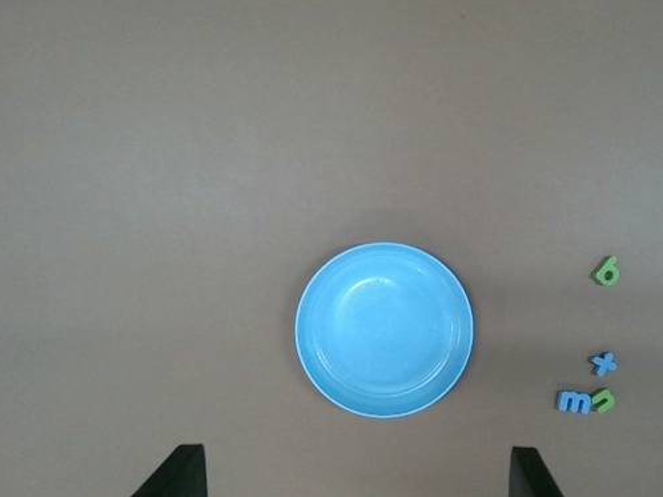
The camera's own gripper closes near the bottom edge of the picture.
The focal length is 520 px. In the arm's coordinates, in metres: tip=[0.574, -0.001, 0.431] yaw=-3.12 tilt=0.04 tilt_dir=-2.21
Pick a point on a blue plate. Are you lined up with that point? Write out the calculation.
Blue plate: pixel (384, 329)
Going straight down, the gripper lands at: (373, 314)
Error right in the image ≈ 0.012 m
Error up in the image ≈ -0.018 m
Image right, in the arm's axes = (cos(yaw), sin(yaw)) = (cos(-3.12), sin(-3.12)) = (-1.000, -0.022)
Image up, in the arm's axes = (-sin(yaw), cos(yaw)) = (0.022, -1.000)
Move = error right × image right + error up × image up = 0.012 × (-1.000, -0.022) + (-0.018) × (0.022, -1.000) = (-0.012, 0.018) m
Goal = tip + move = (0.574, -0.001) + (-0.012, 0.018) = (0.562, 0.017) m
Distance to move = √((-0.012)² + 0.018²) = 0.022 m
Lined up (within 0.02 m)? 0.022 ≥ 0.02, so no
